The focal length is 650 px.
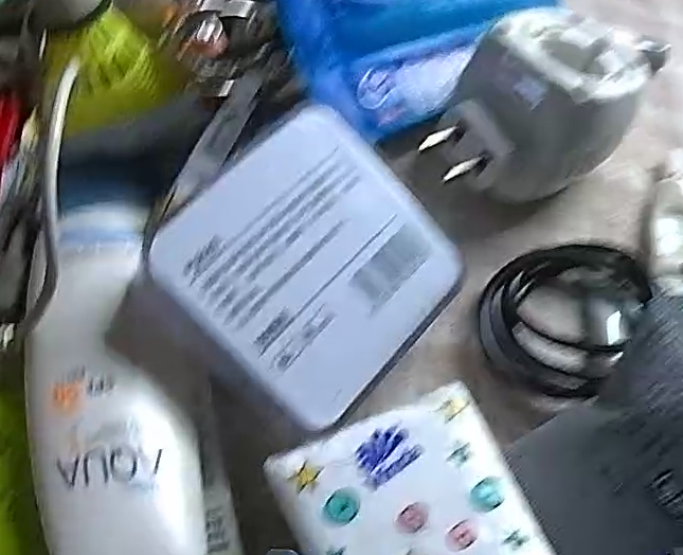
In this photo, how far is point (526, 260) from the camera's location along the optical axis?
19.5cm

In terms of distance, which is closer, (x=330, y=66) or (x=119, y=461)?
(x=119, y=461)

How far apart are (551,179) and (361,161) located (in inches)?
2.50

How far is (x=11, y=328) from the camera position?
0.17 meters

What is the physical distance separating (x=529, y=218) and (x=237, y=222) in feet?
0.34

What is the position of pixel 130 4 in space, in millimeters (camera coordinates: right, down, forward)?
(-91, -114, 245)

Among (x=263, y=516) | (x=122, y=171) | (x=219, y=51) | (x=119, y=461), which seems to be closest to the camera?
(x=119, y=461)

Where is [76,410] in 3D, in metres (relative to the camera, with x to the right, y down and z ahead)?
(-0.066, 0.029, 0.149)

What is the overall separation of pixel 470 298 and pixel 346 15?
107 mm

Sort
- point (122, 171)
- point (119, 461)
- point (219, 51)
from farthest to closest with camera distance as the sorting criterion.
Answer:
1. point (219, 51)
2. point (122, 171)
3. point (119, 461)

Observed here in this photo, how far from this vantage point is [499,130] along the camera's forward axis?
0.19 meters

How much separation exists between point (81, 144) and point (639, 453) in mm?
179

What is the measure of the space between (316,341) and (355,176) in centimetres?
4.5

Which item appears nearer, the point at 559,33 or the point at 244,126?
the point at 244,126

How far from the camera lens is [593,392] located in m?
0.17

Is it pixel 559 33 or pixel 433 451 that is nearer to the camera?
pixel 433 451

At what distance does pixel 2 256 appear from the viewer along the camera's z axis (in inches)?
7.87

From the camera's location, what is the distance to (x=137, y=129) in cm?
18.4

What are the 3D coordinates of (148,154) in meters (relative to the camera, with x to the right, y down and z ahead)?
(-0.059, -0.038, 0.190)

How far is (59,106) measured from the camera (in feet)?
0.45

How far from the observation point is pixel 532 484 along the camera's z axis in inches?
6.30

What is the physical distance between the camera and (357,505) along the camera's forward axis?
142mm

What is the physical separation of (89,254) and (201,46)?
0.09m
